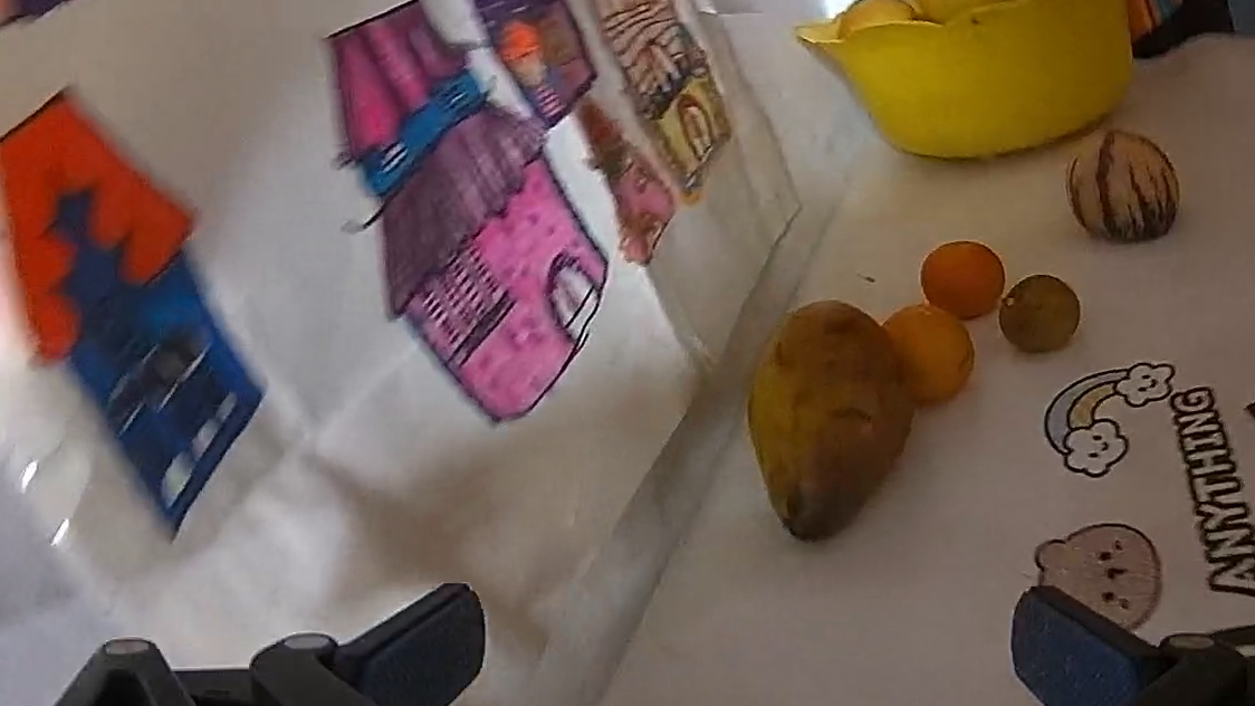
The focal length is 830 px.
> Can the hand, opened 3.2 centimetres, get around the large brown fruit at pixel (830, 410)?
Nope.
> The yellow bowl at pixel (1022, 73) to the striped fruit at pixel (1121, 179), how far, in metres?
Roughly 0.116 metres in a straight line.
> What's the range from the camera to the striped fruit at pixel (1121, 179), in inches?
It's roughly 12.0 inches from the lens.
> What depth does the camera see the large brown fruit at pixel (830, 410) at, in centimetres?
About 23.3 centimetres from the camera.
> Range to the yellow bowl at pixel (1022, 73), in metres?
It's about 0.389 metres away.
